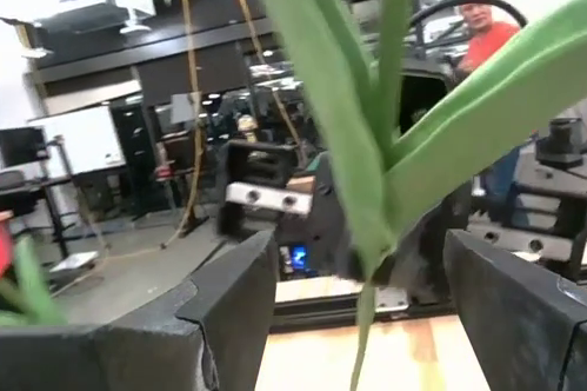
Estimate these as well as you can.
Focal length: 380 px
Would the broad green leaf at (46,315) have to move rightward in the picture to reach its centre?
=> yes
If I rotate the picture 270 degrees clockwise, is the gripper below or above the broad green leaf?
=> above
